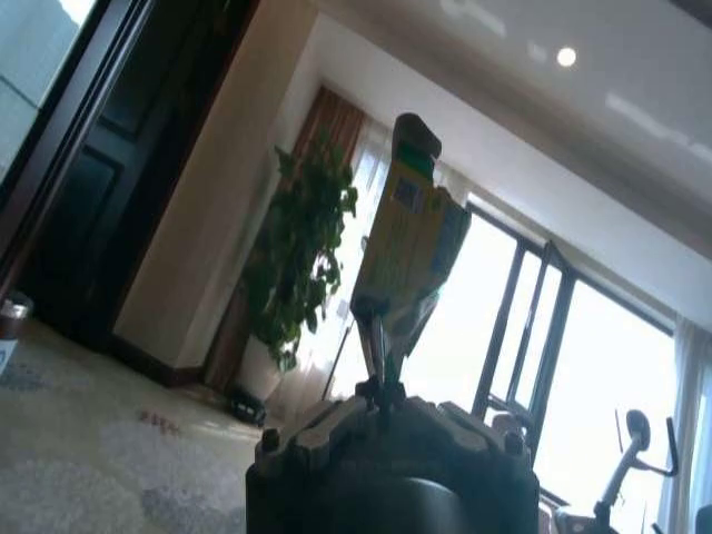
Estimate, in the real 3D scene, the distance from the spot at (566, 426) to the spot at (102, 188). 410.1 cm
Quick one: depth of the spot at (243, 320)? 277.1 cm
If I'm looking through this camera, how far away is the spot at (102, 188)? 222.6 cm
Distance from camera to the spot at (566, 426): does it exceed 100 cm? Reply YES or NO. YES
